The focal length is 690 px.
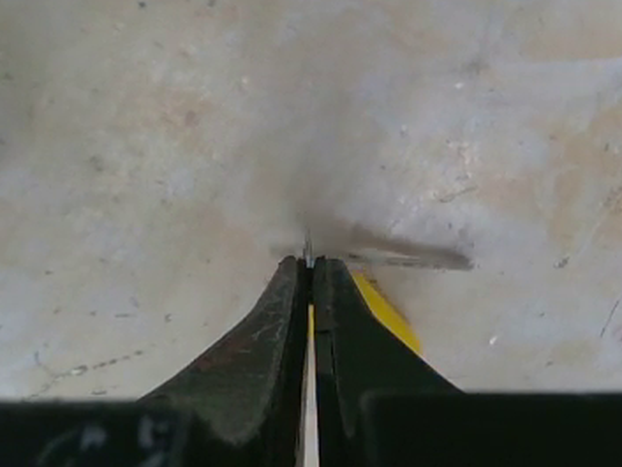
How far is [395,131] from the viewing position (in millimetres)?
171

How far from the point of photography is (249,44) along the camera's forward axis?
0.538ft

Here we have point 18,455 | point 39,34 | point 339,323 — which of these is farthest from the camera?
point 39,34

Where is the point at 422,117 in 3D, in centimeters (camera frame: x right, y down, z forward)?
(2.8, -2.9, 17.0)

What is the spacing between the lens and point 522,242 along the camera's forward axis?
180 mm

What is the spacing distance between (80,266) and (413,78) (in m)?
0.096

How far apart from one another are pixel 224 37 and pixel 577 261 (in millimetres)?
108

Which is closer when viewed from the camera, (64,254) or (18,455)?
(18,455)

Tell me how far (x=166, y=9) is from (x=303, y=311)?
0.084 m

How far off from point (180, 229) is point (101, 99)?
3.7 centimetres

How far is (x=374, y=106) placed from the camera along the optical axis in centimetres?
16.9

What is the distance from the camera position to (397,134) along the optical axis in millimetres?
171

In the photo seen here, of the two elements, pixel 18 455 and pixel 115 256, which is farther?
pixel 115 256

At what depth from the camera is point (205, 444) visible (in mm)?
36

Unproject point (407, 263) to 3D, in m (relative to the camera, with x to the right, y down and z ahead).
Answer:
(0.025, 0.008, 0.181)

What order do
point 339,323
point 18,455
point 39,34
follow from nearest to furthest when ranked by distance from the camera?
1. point 18,455
2. point 339,323
3. point 39,34

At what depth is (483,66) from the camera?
16.7 centimetres

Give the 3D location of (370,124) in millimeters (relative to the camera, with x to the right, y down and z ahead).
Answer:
(15, -27, 170)

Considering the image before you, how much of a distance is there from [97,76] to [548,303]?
0.130m

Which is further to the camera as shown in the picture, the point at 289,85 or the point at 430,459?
the point at 289,85

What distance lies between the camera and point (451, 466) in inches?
1.24

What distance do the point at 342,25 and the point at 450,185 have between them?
0.159ft

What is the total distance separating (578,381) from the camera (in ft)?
0.629
